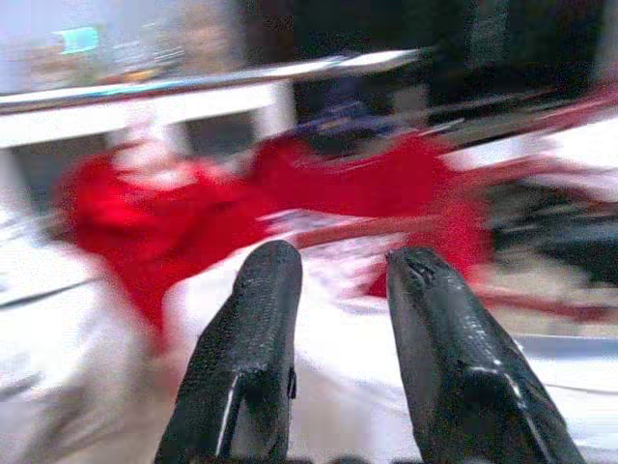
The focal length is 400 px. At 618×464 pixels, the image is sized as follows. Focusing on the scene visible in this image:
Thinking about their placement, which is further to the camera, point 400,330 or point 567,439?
point 400,330

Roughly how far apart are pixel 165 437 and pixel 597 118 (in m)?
1.077

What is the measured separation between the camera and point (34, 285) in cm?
38.0

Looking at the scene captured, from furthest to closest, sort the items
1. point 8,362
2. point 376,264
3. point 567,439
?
point 376,264 > point 8,362 > point 567,439

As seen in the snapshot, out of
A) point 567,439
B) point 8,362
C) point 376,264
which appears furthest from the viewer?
point 376,264

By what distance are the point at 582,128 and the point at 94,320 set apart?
37.95 inches

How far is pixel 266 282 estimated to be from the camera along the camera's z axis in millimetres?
76

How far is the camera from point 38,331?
37.8 centimetres

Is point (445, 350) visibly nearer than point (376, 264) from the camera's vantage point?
Yes

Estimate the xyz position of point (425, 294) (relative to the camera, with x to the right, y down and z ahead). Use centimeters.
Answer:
(2.1, 1.1, 7.3)

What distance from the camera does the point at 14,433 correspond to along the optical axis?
377 mm

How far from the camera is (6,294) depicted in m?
0.367

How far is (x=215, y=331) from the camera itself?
6.7cm

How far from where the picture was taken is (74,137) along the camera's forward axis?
0.892 meters

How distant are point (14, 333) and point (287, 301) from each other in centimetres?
41.2

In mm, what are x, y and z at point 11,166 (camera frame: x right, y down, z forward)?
(-665, -146, 852)

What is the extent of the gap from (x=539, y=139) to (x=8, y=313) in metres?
1.049

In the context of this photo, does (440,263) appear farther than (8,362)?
No

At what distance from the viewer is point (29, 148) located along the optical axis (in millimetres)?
854

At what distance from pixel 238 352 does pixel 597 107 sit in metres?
1.097

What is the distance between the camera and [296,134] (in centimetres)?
74.6

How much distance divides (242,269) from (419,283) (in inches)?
1.44

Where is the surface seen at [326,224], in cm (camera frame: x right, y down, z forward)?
(2.4, -1.5, 73.6)
